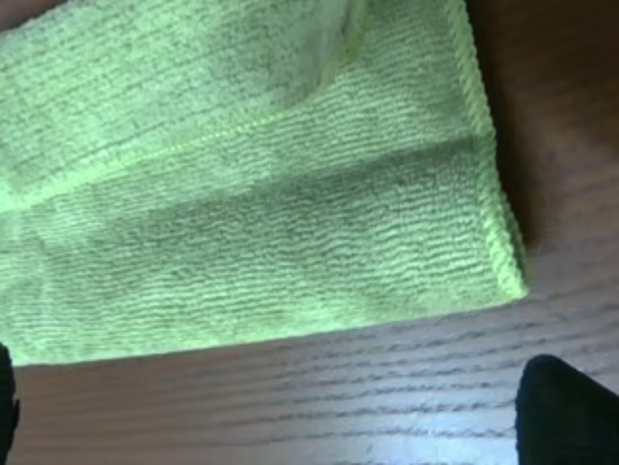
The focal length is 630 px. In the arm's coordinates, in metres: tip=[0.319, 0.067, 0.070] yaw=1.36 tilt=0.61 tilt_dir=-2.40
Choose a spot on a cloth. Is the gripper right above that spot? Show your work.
Cloth: at (185, 173)
Where the gripper would land: (387, 302)
Error right in the picture ≈ -0.065 m
Error up in the picture ≈ 0.026 m
Picture right, in the arm's axes = (cos(yaw), sin(yaw)) = (cos(1.36), sin(1.36)) = (0.209, 0.978)
Picture up, in the arm's axes = (-sin(yaw), cos(yaw)) = (-0.978, 0.209)
Move = error right × picture right + error up × picture up = -0.065 × (0.209, 0.978) + 0.026 × (-0.978, 0.209) = (-0.039, -0.058) m
New position = tip + move = (0.319, 0.067) + (-0.039, -0.058) = (0.280, 0.009) m
Distance to move = √((-0.039)² + (-0.058)²) = 0.070 m
Lined up (within 0.02 m)? 0.070 ≥ 0.02, so no
